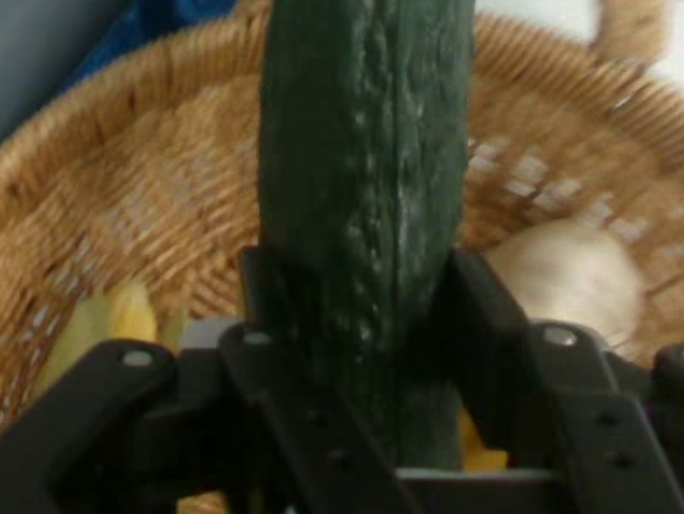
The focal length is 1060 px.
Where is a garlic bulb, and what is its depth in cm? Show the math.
Location: (567, 271)
Edges: (494, 248), (643, 301)
Size in the image = sqrt((643 - 494)**2 + (301 - 248)**2) = 158 px
Real size ~ 4.3 cm
Distance from the camera = focal length * real size / size in the image = 1060 * 4.3 / 158 = 28.8 cm
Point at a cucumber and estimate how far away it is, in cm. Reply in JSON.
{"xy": [369, 35], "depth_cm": 14.9}
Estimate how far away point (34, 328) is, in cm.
31.8
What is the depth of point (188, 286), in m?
0.33
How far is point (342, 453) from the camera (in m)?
0.11
